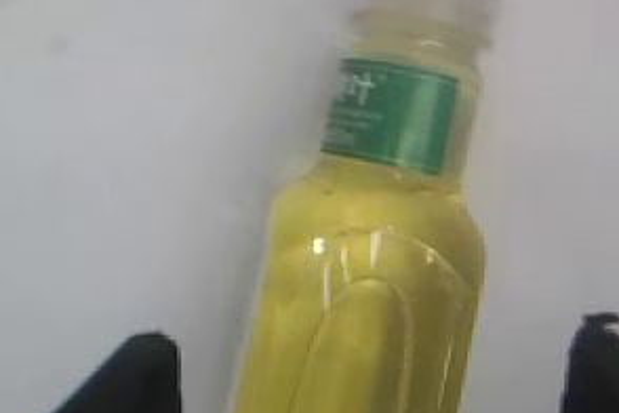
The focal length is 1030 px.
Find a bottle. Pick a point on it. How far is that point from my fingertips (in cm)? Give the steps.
Where the fingertips would meet: pixel (373, 405), depth ≈ 12.0 cm
Bottle: pixel (354, 397), depth ≈ 26.7 cm
Ahead = object depth - fingertip depth = 26.7 - 12.0 = 14.7 cm
Right of the fingertips ≈ -0.2 cm
Down from the fingertips ≈ 3.7 cm
Straight-line distance = √(ahead² + right² + down²) = √(14.7² + (-0.2)² + 3.7²) = 15.2 cm
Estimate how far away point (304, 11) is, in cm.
32.5
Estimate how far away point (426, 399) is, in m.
0.269
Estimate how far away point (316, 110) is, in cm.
32.4
